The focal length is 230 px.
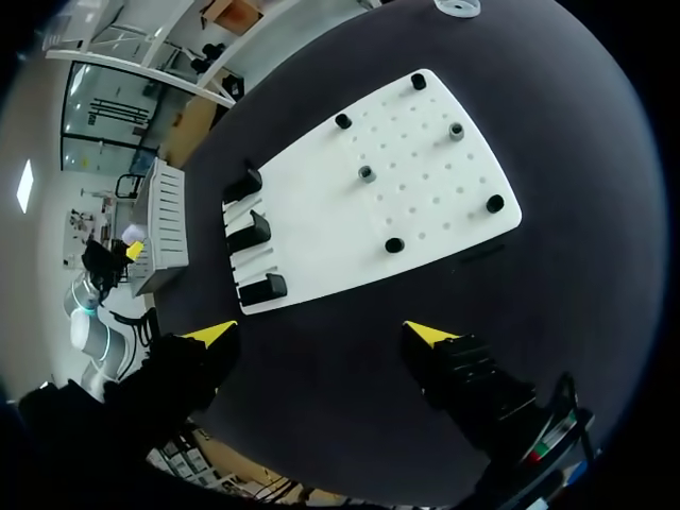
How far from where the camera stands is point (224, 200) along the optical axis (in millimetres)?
248

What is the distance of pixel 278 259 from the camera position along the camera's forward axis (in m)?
0.22

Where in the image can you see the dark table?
(553, 139)

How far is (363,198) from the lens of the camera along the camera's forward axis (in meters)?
0.18

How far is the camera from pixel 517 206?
11.5 cm

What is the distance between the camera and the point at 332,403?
0.631 feet

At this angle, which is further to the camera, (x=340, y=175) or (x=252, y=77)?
(x=252, y=77)

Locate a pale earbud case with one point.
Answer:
(131, 233)

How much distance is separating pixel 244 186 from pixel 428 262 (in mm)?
200

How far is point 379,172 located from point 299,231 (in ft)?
0.30

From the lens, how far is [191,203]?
36.2 centimetres

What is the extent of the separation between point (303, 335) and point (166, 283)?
0.41 meters

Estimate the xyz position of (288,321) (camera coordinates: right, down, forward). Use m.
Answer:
(-0.040, 0.076, 0.223)

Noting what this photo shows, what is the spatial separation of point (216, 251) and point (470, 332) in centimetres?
32.0

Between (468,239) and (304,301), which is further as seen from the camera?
(304,301)

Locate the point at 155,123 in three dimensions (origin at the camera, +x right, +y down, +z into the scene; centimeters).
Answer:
(-281.5, -204.5, 245.8)

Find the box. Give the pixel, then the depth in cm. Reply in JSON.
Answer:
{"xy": [168, 218], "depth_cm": 34.8}

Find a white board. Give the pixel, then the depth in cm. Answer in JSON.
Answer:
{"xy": [351, 203], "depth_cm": 18.5}

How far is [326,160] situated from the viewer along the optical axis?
19.9 centimetres

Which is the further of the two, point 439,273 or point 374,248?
point 374,248

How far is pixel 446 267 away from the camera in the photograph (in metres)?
0.15
